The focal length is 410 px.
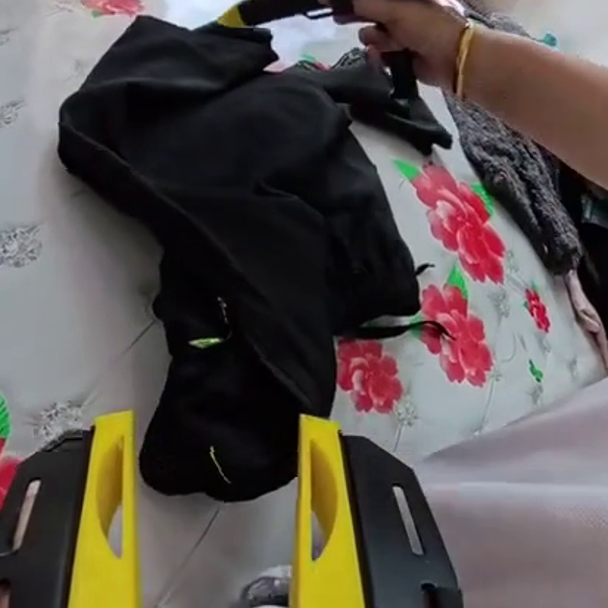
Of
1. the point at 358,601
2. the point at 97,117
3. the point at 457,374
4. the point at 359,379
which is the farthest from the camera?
the point at 457,374

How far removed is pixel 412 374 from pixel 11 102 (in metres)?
0.43

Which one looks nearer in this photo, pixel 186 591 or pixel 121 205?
pixel 186 591

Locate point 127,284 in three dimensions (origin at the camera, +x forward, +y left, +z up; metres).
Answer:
(0.266, 0.118, 0.017)

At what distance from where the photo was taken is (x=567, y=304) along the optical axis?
71.8 centimetres

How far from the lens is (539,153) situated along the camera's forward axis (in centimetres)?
74.0

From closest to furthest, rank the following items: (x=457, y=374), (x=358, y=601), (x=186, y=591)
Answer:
1. (x=358, y=601)
2. (x=186, y=591)
3. (x=457, y=374)

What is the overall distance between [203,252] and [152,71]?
18.6cm

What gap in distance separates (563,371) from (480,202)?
289 mm

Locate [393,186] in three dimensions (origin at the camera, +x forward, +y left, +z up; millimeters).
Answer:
(502, -109, 144)

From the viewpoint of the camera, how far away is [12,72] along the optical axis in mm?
289

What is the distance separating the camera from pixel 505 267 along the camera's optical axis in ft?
1.95

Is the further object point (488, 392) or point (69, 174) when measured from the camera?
point (488, 392)

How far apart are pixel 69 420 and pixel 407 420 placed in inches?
10.90

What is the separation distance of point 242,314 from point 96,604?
0.607 feet

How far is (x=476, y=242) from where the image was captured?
567 mm

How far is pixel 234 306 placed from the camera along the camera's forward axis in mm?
233

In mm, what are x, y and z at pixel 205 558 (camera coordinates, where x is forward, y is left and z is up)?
(213, 57, -153)

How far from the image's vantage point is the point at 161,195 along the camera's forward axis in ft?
0.81

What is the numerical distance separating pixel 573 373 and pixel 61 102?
0.78 m

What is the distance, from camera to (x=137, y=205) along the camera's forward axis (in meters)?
0.26

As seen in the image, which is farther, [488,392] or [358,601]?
[488,392]

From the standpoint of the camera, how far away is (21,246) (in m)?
0.23
